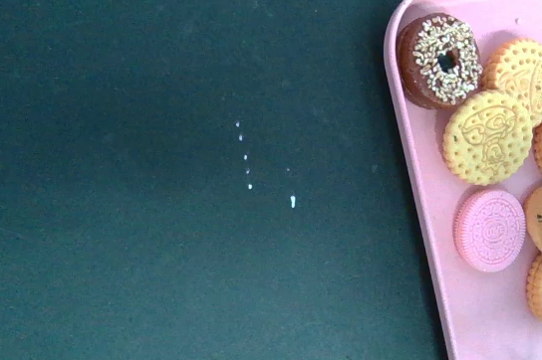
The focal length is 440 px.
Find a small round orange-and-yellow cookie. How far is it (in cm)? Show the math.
Location: (488, 136)
Opposite edges: (454, 173), (522, 105)
Size in pixels = √((522 - 454)² + (173 - 105)²) = 96 px
Actual size ≈ 4.8 cm
Depth = focal length · actual size / size in pixels = 440 · 4.8 / 96 = 22.0 cm
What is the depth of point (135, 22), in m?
0.166
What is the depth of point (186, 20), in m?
0.174
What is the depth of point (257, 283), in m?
0.191
